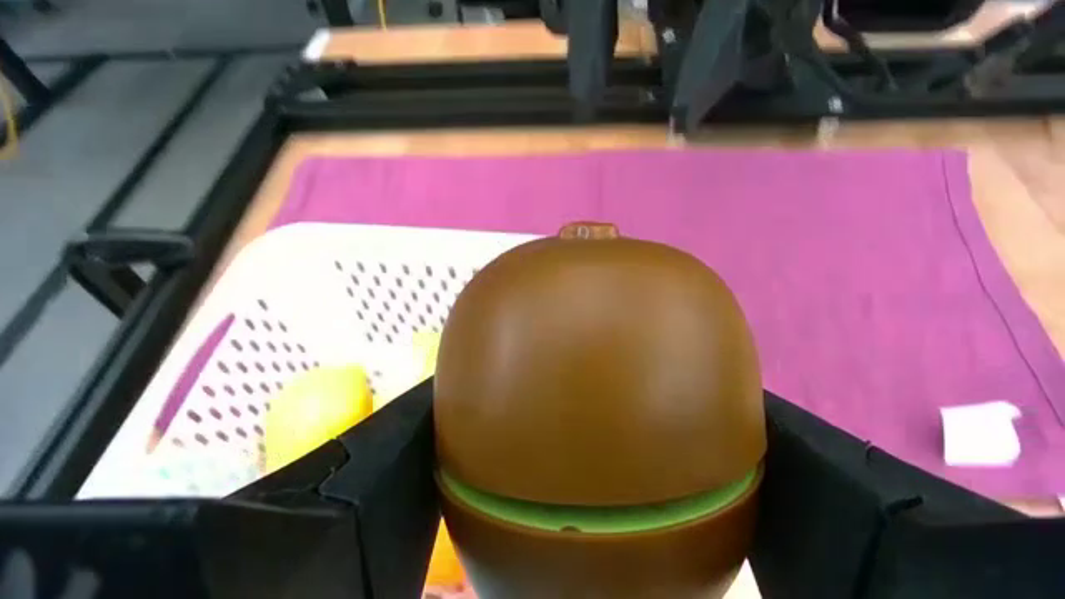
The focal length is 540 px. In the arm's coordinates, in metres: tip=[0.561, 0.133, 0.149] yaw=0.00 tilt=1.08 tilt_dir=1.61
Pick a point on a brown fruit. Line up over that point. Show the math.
Brown fruit: pixel (593, 375)
Going straight down, the gripper lands at: (587, 398)
Offset right in the picture ≈ 0.000 m
Offset up in the picture ≈ -0.020 m, after correcting for the viewing angle (in raw pixels, the point is above the landing spot)
Picture right, in the arm's axes = (cos(yaw), sin(yaw)) = (cos(0.00), sin(0.00)) = (1.000, 0.000)
Picture up, in the arm's axes = (-sin(yaw), cos(yaw)) = (0.000, 1.000)
Move = offset right · picture right + offset up · picture up = 0.000 · (1.000, 0.000) + (-0.020) · (0.000, 1.000) = (0.000, -0.020) m
Target = tip + move = (0.561, 0.133) + (0.000, -0.020) = (0.561, 0.113) m
Distance to move = √(0.000² + (-0.020)²) = 0.02000 m
Lined up before the move (within 0.02 m)? 0.02000 ≥ 0.02, so no
